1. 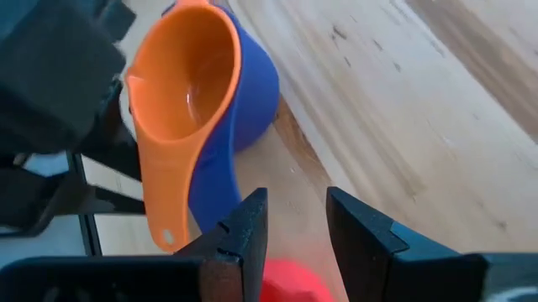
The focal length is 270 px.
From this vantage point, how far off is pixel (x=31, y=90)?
approx. 0.071 meters
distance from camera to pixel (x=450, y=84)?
approx. 0.137 meters
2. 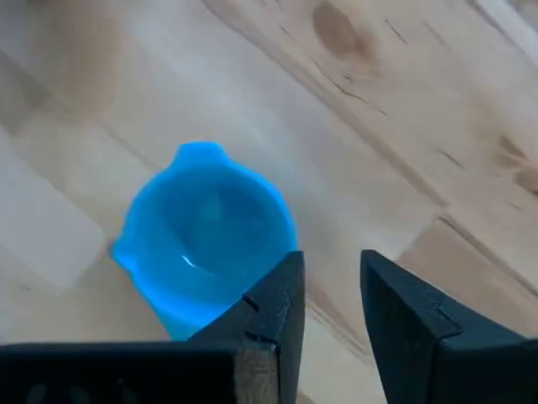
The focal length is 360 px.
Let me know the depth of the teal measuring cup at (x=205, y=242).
approx. 0.176 meters
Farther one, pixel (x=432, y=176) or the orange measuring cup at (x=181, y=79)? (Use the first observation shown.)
the orange measuring cup at (x=181, y=79)
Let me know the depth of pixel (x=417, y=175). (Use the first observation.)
approx. 0.139 meters
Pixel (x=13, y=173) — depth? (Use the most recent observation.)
approx. 0.202 meters
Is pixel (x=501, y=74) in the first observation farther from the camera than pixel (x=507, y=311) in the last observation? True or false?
false
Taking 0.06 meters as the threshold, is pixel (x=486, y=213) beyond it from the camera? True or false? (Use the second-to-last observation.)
true
